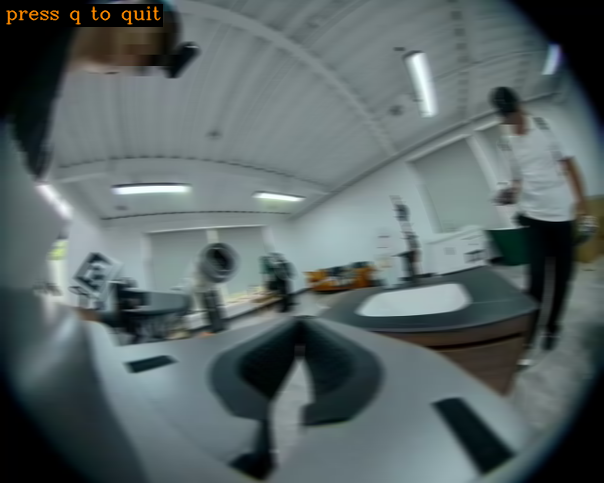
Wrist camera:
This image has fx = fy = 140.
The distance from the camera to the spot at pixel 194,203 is 277 cm.
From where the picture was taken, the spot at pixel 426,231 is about 244 cm away.
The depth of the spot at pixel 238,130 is 153 cm.
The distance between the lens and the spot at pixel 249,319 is 306 cm.
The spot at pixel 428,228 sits 240 cm from the camera.
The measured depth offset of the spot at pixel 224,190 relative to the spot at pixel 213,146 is 109 cm.
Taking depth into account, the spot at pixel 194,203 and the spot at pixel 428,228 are 518 cm apart.
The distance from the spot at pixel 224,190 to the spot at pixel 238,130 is 150 cm.
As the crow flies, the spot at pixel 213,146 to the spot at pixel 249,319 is 354 cm.
